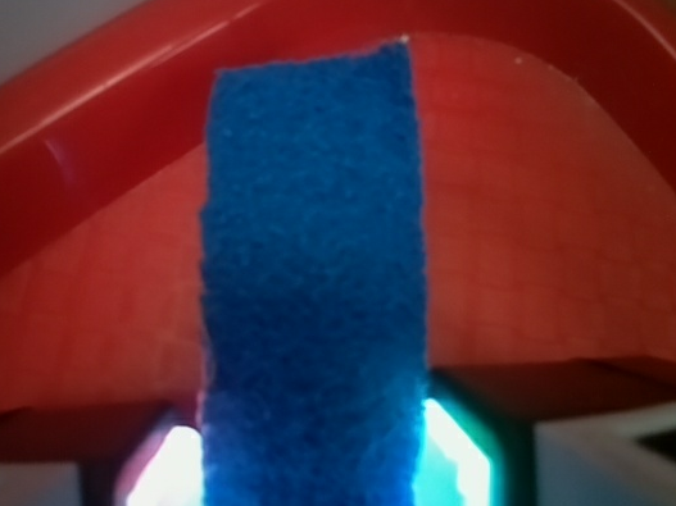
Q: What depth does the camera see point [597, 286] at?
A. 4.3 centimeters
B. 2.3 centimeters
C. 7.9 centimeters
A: C. 7.9 centimeters
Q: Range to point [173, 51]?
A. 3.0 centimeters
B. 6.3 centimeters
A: B. 6.3 centimeters
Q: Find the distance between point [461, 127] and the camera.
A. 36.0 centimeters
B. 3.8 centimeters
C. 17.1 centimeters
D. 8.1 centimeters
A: D. 8.1 centimeters
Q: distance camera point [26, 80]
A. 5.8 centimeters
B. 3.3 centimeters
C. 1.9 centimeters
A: A. 5.8 centimeters
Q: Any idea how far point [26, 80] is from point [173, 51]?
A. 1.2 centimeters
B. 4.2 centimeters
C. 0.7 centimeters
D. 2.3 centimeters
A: D. 2.3 centimeters
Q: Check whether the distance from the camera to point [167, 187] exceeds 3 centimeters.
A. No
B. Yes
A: B. Yes
